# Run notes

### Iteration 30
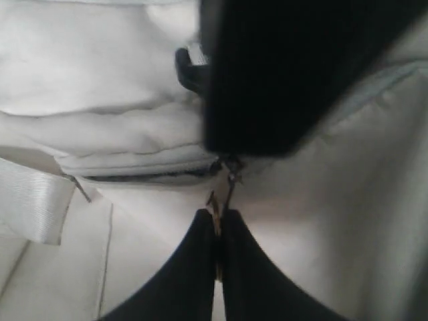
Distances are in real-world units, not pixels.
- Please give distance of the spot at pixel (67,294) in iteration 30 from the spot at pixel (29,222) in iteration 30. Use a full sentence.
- The estimated distance from the spot at pixel (29,222) in iteration 30 to the spot at pixel (67,294) in iteration 30 is 5.5 centimetres.

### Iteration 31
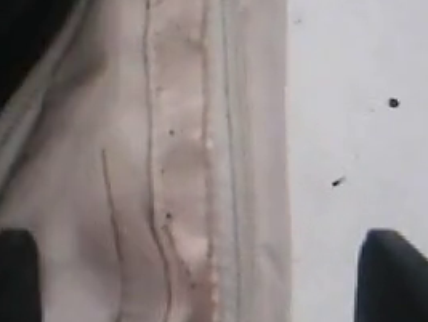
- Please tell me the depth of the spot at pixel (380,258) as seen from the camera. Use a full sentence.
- The spot at pixel (380,258) has a depth from the camera of 11.0 centimetres.

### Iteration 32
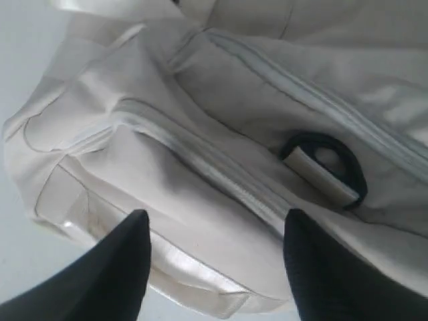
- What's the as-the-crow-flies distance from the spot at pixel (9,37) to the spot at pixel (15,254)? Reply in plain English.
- Straight-line distance, the spot at pixel (9,37) to the spot at pixel (15,254): 19.8 centimetres.
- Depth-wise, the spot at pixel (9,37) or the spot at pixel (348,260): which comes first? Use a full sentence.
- Comparing the spot at pixel (9,37) and the spot at pixel (348,260), the smaller distance from the camera belongs to the spot at pixel (348,260).
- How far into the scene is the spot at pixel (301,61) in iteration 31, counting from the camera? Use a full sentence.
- The distance from the camera to the spot at pixel (301,61) in iteration 31 is 31.8 centimetres.
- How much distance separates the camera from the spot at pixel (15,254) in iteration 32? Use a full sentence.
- Relative to the camera, the spot at pixel (15,254) in iteration 32 sits at a depth of 30.4 centimetres.
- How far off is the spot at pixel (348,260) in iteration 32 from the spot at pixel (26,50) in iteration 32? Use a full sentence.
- The actual distance between the spot at pixel (26,50) in iteration 32 and the spot at pixel (348,260) in iteration 32 is close to 32.0 centimetres.
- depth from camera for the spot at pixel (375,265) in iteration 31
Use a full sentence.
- Seen from the camera, the spot at pixel (375,265) in iteration 31 lies at a depth of 11.0 centimetres.
